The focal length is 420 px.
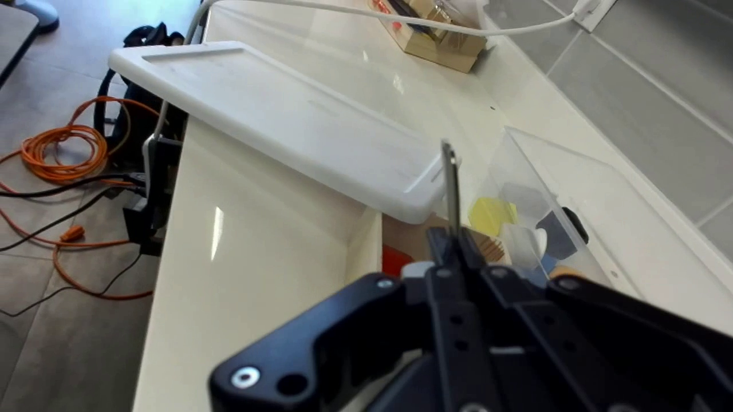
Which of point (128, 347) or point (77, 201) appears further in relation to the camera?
point (77, 201)

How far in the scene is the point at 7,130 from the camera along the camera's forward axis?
53.24 inches

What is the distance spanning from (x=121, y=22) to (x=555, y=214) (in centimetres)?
237.0

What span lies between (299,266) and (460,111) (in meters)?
0.54

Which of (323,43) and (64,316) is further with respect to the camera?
(64,316)

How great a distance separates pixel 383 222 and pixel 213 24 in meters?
0.41

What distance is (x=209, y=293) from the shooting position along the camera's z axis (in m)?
0.29

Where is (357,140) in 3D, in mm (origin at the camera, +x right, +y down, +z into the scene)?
(-13, -70, 438)

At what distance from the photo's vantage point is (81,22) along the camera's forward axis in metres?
1.92

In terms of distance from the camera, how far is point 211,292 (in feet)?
0.96

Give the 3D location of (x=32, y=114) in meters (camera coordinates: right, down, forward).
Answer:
(-1.154, -0.320, 1.440)

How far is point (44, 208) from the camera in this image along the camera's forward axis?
1.21 meters

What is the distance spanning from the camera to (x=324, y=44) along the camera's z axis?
71.3cm

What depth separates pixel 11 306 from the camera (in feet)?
3.29

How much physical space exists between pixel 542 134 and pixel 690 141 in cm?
24.7

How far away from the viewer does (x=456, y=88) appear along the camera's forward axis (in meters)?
0.86

